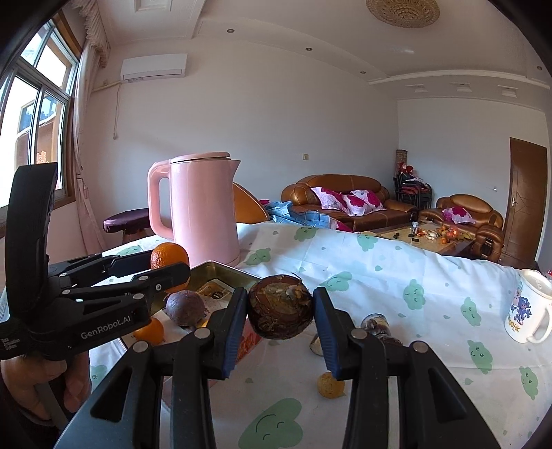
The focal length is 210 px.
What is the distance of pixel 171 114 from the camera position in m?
1.917

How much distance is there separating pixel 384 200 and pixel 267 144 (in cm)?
211.8

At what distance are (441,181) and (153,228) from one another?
4.500 meters

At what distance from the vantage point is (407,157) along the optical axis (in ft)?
12.143

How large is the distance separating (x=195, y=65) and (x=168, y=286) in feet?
9.457

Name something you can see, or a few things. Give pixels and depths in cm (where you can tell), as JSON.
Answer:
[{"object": "tray", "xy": [220, 271], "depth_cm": 33.9}, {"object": "small yellow fruit", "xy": [331, 384], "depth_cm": 15.6}, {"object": "white printed mug", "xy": [528, 312]}, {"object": "dark brown round fruit", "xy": [280, 311], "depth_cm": 10.6}]

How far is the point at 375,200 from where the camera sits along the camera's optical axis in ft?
9.474

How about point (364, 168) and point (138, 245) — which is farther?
point (364, 168)

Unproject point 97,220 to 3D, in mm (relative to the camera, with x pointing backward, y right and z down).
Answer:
(-1779, -2103, -203)

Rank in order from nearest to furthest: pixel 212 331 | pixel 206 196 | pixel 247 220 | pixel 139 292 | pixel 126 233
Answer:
pixel 212 331
pixel 139 292
pixel 206 196
pixel 247 220
pixel 126 233

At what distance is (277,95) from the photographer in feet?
7.984

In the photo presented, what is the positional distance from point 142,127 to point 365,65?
347.5cm

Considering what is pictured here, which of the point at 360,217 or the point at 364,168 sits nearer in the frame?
the point at 360,217

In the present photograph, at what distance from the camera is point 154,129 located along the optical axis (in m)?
1.869

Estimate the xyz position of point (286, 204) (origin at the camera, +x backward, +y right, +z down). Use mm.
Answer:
(-1510, 57, -239)

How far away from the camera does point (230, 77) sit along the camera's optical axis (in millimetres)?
2074

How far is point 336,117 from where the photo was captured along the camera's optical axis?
2948 mm

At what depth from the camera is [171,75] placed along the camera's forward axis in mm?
1677
